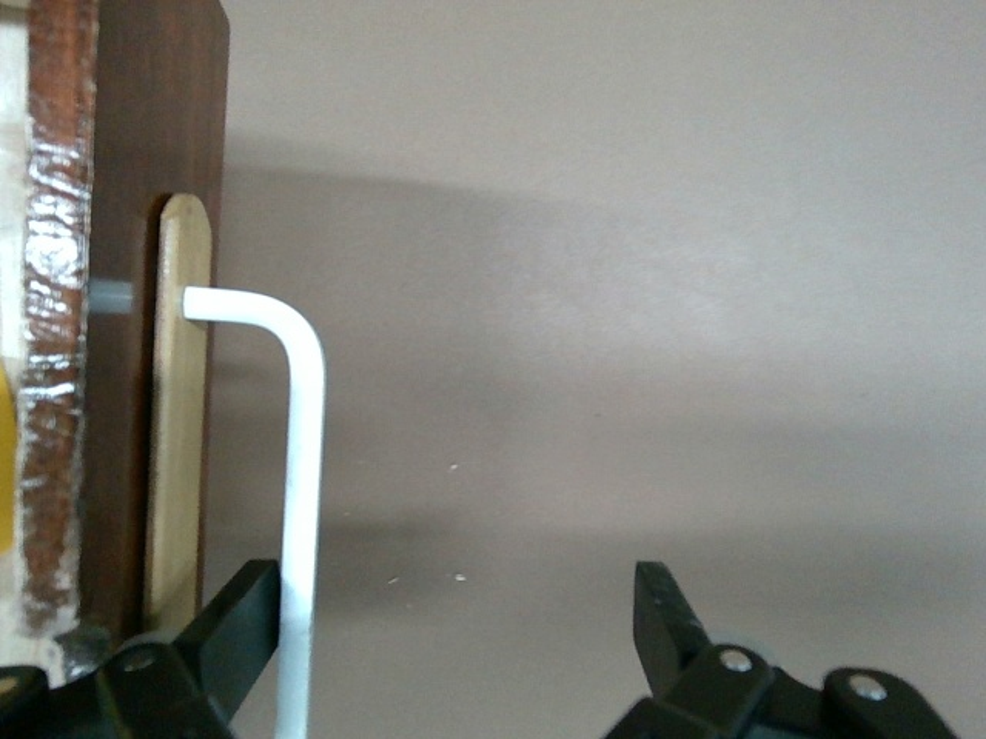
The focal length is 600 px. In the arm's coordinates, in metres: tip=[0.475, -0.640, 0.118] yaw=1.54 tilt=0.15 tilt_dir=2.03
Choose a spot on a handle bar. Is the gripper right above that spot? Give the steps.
Handle bar: pixel (302, 462)
Spot straight below the gripper: (441, 501)
Gap right in the picture ≈ -0.037 m
Gap up in the picture ≈ 0.043 m
Picture right, in the arm's axes = (cos(yaw), sin(yaw)) = (cos(1.54), sin(1.54)) = (0.031, 1.000)
Picture up, in the arm's axes = (-sin(yaw), cos(yaw)) = (-1.000, 0.031)
Move = gap right · picture right + gap up · picture up = -0.037 · (0.031, 1.000) + 0.043 · (-1.000, 0.031) = (-0.044, -0.036) m
Goal = tip + move = (0.475, -0.640) + (-0.044, -0.036) = (0.431, -0.676) m
Length of the move = √((-0.044)² + (-0.036)²) = 0.057 m
Lined up (within 0.02 m)? 0.057 ≥ 0.02, so no
